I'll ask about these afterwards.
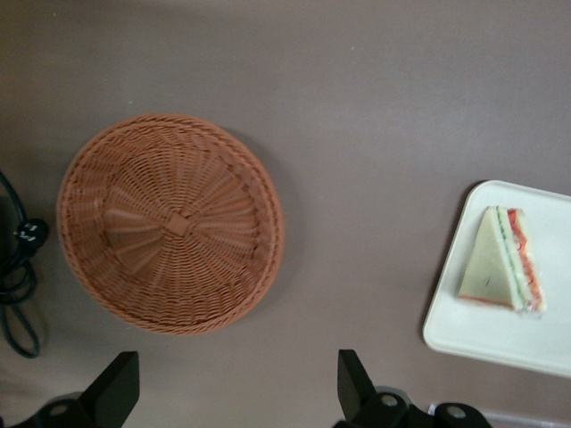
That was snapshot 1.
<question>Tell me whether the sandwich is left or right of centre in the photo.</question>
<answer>right</answer>
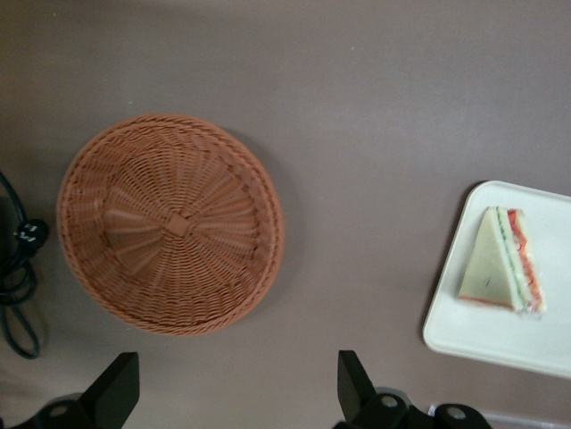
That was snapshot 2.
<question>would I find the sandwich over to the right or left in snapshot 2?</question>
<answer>right</answer>
